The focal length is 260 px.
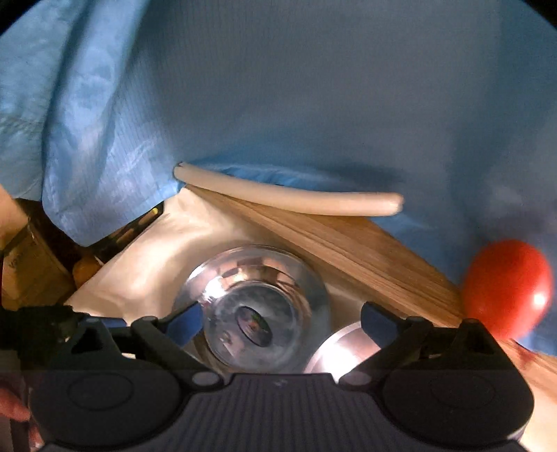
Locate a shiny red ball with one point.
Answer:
(508, 289)

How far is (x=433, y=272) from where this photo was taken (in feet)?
0.593

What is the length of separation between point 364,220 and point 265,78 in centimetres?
15.0

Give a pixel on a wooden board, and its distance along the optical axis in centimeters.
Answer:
(334, 250), 20.9 centimeters

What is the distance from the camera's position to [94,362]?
5.1 cm

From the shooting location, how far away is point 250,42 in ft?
0.518

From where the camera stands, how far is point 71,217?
23.3cm

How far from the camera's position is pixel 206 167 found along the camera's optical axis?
279mm

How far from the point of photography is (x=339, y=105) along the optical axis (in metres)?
0.177

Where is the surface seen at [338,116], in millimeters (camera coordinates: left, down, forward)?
(-46, -101, 187)

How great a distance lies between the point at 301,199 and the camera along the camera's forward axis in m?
0.221

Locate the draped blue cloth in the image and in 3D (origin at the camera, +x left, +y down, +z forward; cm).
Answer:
(313, 97), at (-2.5, -11.5, 18.1)

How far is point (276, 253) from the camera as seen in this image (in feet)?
0.840

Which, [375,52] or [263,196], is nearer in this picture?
[375,52]

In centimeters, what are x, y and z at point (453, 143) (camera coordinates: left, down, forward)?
(-11.7, -6.7, 13.8)

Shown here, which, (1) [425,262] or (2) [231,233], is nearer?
(1) [425,262]

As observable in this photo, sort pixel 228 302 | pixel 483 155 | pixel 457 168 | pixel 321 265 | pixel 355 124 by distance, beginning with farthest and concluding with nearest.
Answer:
1. pixel 228 302
2. pixel 321 265
3. pixel 355 124
4. pixel 457 168
5. pixel 483 155

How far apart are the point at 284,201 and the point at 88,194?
230mm

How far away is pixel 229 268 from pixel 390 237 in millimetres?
163

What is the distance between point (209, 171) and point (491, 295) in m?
0.276
